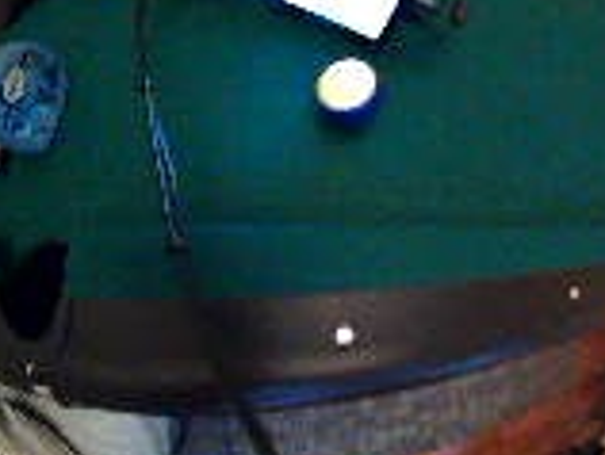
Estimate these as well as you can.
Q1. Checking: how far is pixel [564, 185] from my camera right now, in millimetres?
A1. ~312 mm.

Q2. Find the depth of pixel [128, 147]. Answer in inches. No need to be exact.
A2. ~10 in.

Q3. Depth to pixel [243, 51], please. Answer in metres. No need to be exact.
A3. ~0.27 m.

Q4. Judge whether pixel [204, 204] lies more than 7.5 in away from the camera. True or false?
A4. True.

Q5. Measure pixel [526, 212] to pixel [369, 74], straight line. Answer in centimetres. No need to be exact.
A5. ~25 cm.

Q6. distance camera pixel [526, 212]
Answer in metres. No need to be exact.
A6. ~0.30 m.

